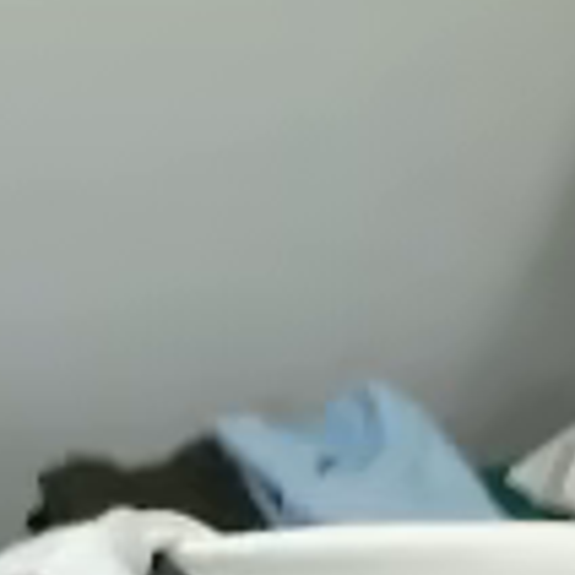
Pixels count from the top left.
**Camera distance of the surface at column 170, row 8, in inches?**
Depth: 41.0 in.

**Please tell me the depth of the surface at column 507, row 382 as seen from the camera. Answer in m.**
The depth is 1.395 m.

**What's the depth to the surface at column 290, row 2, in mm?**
I'd estimate 1087 mm.

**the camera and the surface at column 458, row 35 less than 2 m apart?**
Yes

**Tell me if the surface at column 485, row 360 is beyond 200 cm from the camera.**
No

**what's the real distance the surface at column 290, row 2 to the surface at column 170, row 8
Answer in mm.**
Roughly 104 mm in a straight line.

